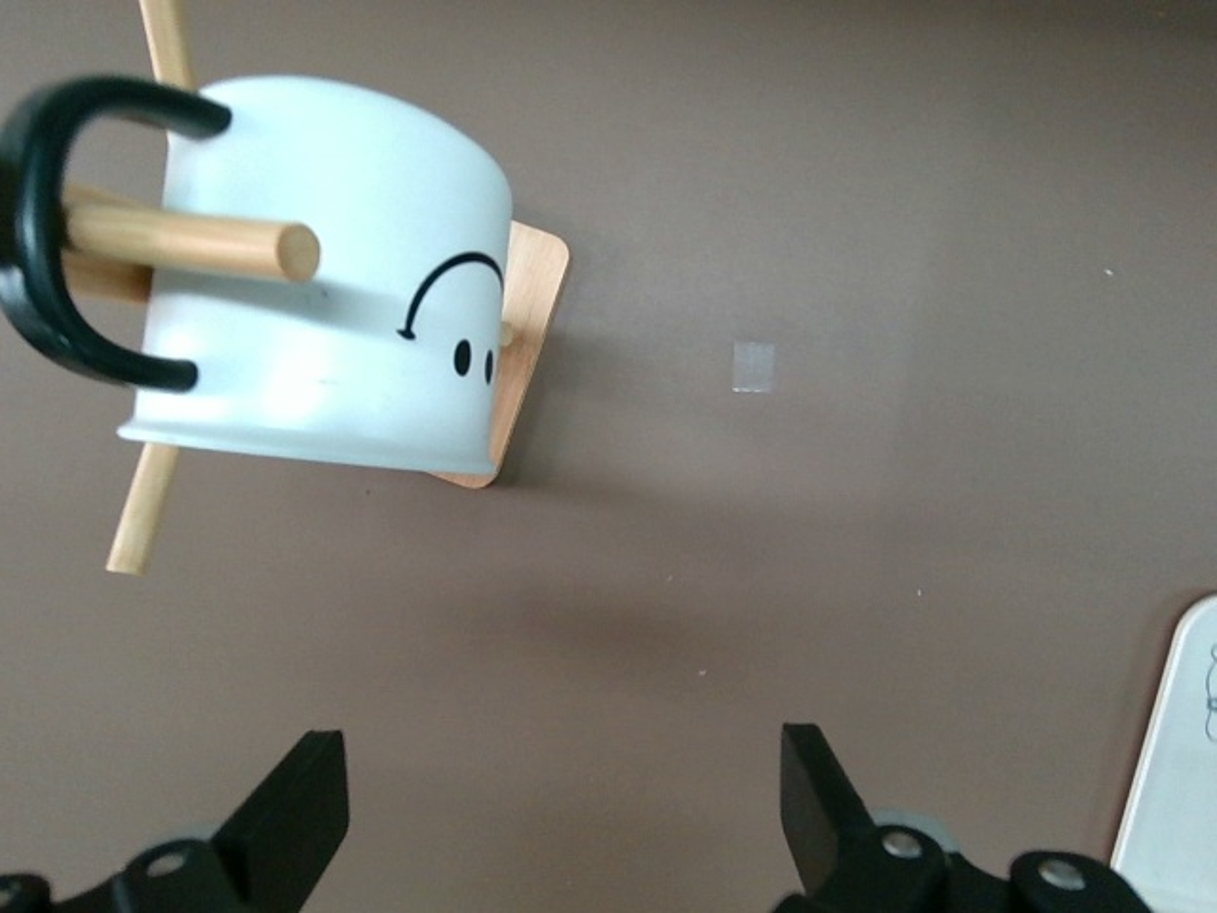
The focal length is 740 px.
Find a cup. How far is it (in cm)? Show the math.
Pixel: (362, 366)
Opposite edges: (234, 452), (263, 76)
Size in the image = √((263 − 234)² + (452 − 76)²) = 377 px
Real size ≈ 8.6 cm
Depth = focal length × real size ÷ size in the image = 740 × 8.6 ÷ 377 = 16.9 cm
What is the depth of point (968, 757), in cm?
46.5
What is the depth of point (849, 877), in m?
0.098
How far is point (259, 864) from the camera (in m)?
0.115
